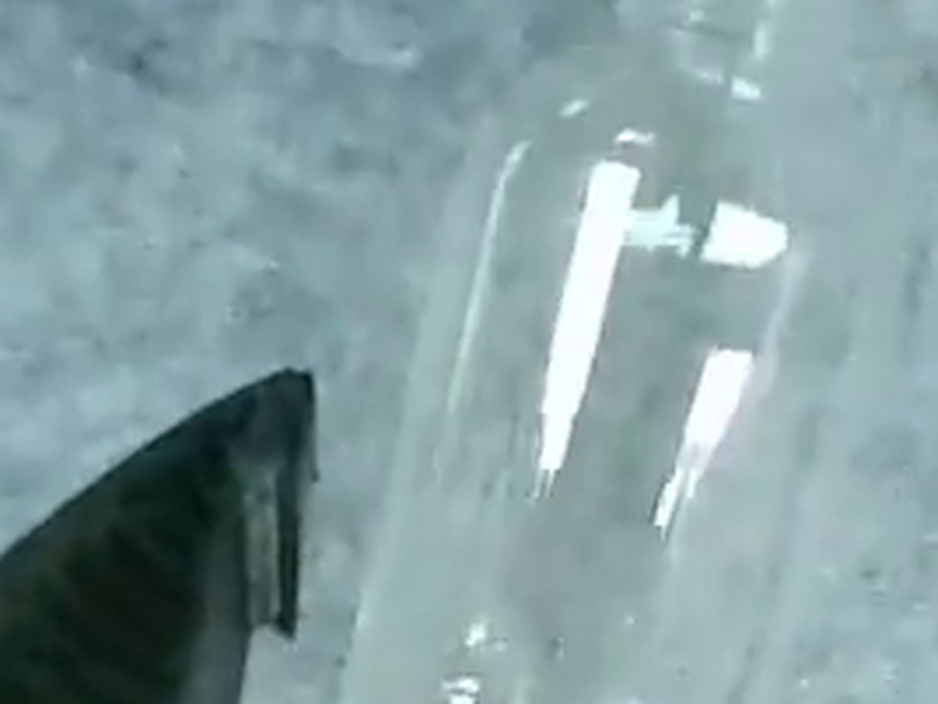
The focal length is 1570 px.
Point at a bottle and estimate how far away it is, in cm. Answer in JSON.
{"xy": [666, 271], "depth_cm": 16.7}
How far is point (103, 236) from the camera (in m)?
0.164
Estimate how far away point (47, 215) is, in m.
0.164
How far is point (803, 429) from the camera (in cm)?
17.3
